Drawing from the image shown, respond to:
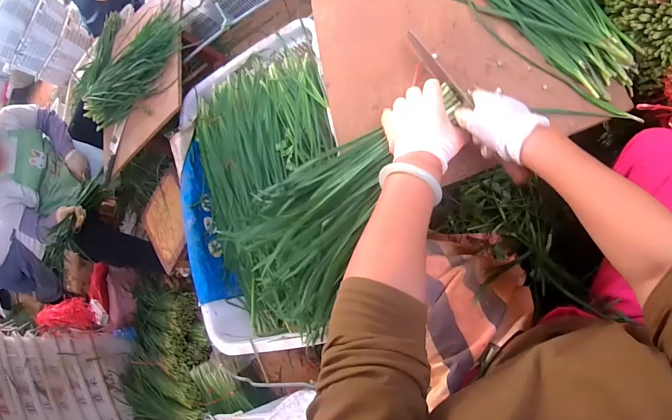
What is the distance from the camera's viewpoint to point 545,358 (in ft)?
0.814

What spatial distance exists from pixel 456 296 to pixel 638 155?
1.008ft

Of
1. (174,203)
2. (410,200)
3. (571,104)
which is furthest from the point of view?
(174,203)

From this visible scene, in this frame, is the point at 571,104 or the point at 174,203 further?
the point at 174,203

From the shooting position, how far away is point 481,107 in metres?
0.382

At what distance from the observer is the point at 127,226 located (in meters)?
1.382

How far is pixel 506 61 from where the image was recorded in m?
0.466

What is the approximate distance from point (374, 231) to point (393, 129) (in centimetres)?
16.3

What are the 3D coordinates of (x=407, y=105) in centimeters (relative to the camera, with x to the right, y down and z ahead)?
(9.3, -14.0, 46.3)

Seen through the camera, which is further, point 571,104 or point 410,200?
point 571,104

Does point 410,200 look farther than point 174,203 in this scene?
No

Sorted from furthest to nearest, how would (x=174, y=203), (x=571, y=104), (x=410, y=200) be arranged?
(x=174, y=203) → (x=571, y=104) → (x=410, y=200)

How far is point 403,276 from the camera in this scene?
333mm

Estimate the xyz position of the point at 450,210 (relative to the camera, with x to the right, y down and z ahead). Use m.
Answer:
(0.246, 0.003, 0.754)

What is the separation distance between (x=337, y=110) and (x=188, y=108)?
0.510 m

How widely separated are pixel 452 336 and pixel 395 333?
19.4 centimetres

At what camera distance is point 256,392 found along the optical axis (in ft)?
3.353

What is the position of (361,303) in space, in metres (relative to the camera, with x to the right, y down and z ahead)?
(0.020, 0.082, 0.313)

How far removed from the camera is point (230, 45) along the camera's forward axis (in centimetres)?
141.2

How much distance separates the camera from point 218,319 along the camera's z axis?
2.590ft

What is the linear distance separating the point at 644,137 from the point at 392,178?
12.97 inches

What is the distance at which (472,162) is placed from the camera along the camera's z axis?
20.08 inches

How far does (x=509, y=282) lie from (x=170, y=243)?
3.080 feet
